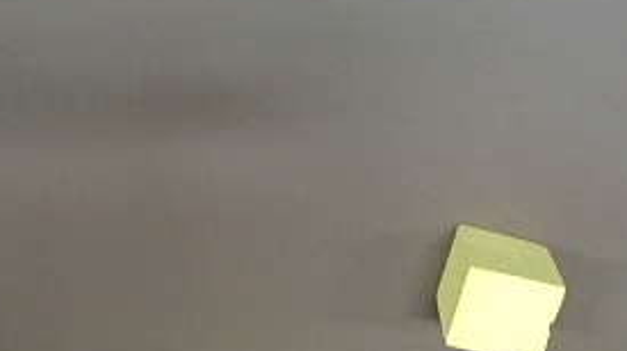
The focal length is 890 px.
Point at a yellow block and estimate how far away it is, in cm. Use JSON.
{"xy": [500, 290], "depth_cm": 55.2}
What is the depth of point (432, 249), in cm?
61.1
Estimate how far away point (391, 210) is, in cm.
60.6
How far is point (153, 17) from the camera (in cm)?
58.2
